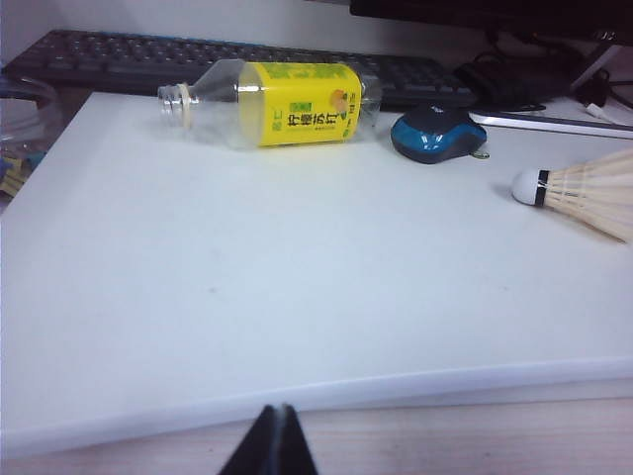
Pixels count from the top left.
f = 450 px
The shuttlecock lies to the gripper's right.
The Euclidean distance from the gripper fingertips to the keyboard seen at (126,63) is 16.4 inches.
Straight-line range from the fingertips to the blue mouse: 12.5 inches.
The approach-axis offset between the TCP and the shuttlecock is 9.0 inches.
